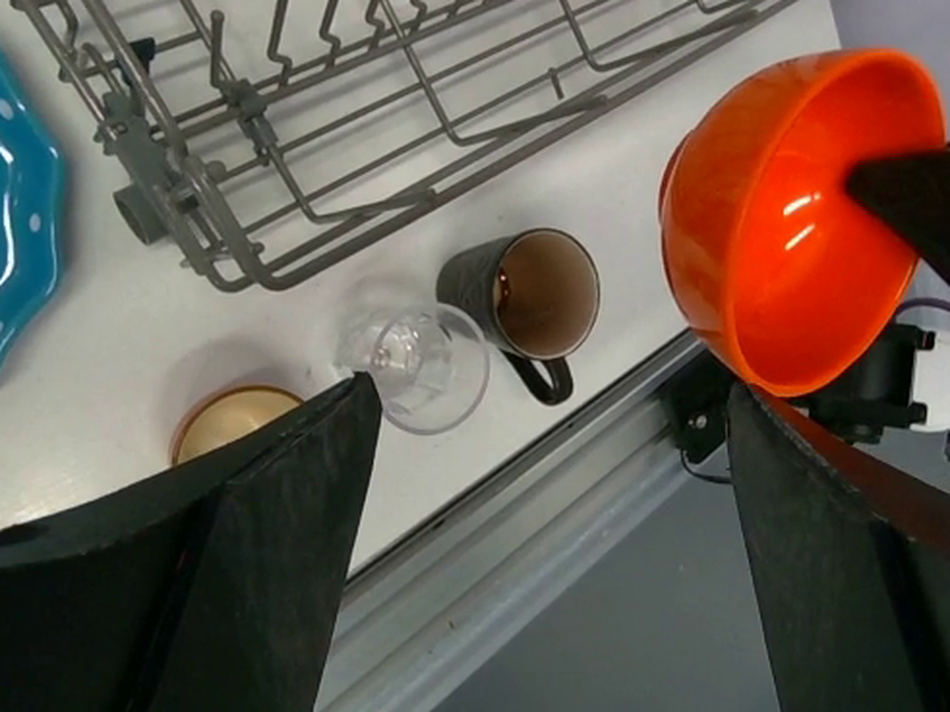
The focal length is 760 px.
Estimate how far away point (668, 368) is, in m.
0.558
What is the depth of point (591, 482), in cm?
51.7
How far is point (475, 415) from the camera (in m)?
0.463
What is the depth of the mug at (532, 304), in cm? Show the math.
Real size ≈ 7.1 cm
Edge pixels: (494, 343), (585, 252)
Apparent size = √((585 - 494)² + (343 - 252)²) = 129 px
Depth = focal length × real size / apparent size = 760 × 7.1 / 129 = 41.8 cm
